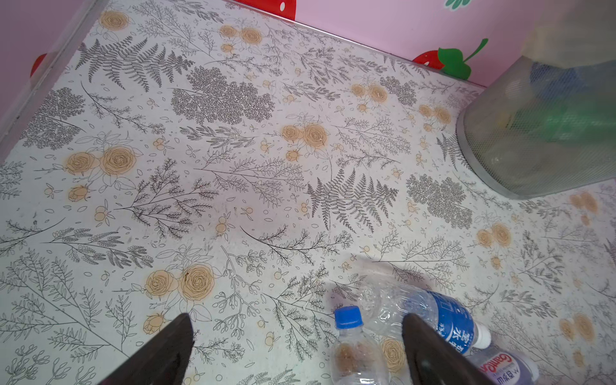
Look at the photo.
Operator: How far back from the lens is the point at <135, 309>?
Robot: 23.6cm.
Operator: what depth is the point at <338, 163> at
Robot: 35.1cm.
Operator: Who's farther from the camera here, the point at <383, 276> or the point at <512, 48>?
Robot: The point at <512, 48>.
